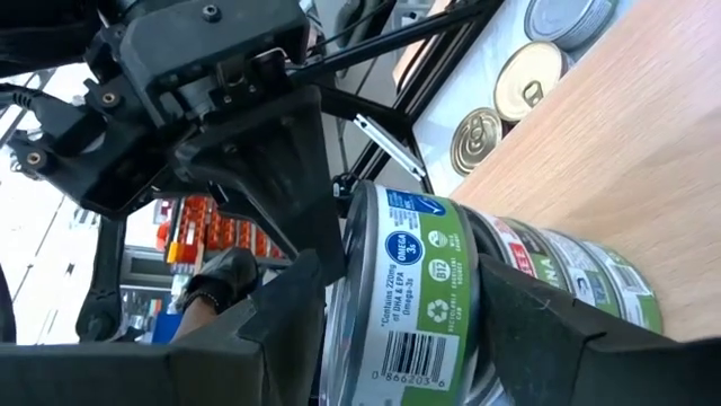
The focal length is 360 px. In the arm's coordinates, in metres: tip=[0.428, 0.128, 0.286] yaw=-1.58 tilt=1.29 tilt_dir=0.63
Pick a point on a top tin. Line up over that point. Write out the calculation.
Top tin: at (419, 287)
Spot straight below the gripper: (627, 307)
Offset right in the image ≈ 0.011 m (measured in the arm's xy plane; from this camera angle, the point appears left of the landing spot)
Offset up in the image ≈ -0.010 m (measured in the arm's xy plane; from this camera angle, the point appears above the landing spot)
Image right, in the arm's axes = (cos(yaw), sin(yaw)) = (cos(-1.58), sin(-1.58)) = (-0.009, -1.000)
Image up, in the arm's axes = (-sin(yaw), cos(yaw)) = (1.000, -0.009)
Move = offset right × image right + offset up × image up = 0.011 × (-0.009, -1.000) + (-0.010) × (1.000, -0.009) = (-0.010, -0.011) m
New position = tip + move = (0.428, 0.128) + (-0.010, -0.011) = (0.418, 0.117) m
Length of the move = √((-0.010)² + (-0.011)²) = 0.015 m
Lined up already (within 0.02 m)? 0.015 < 0.02, so yes
